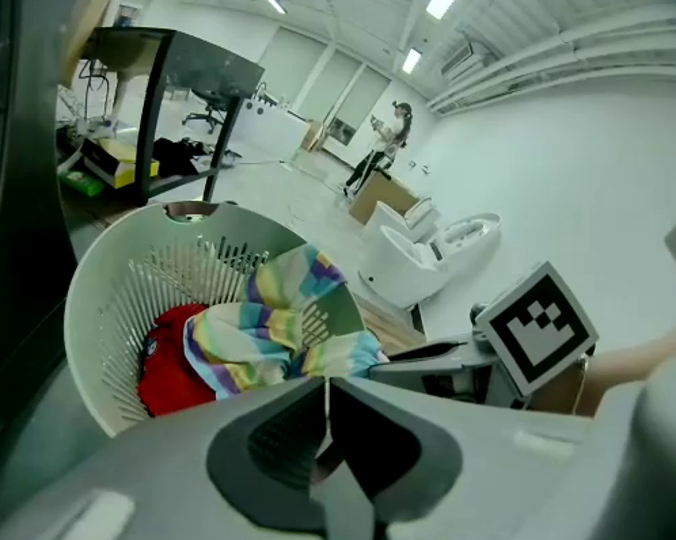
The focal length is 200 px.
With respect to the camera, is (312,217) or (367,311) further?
(312,217)

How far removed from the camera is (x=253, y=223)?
0.989 feet

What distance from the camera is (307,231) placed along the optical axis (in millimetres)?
1566

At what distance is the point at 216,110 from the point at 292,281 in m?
3.042

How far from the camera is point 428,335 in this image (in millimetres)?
1264

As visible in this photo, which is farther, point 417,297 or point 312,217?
point 312,217

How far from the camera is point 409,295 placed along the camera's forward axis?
142.9 centimetres

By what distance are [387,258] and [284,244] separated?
112.3cm

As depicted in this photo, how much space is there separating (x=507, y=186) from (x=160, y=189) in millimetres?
2092

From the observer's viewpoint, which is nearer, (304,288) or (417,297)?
(304,288)

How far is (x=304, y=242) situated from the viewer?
31.5 centimetres

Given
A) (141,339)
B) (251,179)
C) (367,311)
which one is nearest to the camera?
(141,339)

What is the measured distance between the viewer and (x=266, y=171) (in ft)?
6.450

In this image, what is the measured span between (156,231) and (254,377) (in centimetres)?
25.9

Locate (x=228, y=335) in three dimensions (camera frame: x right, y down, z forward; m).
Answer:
(-0.172, 0.104, 0.287)

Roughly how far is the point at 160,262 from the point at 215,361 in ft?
0.573

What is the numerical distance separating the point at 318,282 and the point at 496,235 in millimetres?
1364

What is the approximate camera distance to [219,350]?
0.275 meters

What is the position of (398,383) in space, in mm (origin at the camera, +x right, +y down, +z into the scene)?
(54, 100, 163)

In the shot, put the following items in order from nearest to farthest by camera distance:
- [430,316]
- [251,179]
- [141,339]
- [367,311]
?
1. [141,339]
2. [367,311]
3. [430,316]
4. [251,179]

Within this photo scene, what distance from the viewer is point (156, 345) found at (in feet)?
0.813

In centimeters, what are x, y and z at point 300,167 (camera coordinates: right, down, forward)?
(-51.0, -144.6, 266.8)

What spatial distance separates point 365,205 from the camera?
227.1 cm
